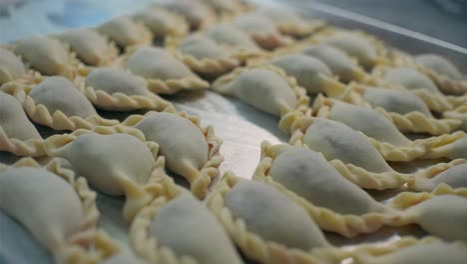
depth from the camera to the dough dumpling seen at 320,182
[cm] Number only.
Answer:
44.0
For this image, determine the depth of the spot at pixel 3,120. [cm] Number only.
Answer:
47.3
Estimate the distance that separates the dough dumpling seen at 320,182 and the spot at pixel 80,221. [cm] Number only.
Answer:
13.7
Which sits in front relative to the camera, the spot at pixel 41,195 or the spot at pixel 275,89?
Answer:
spot at pixel 41,195
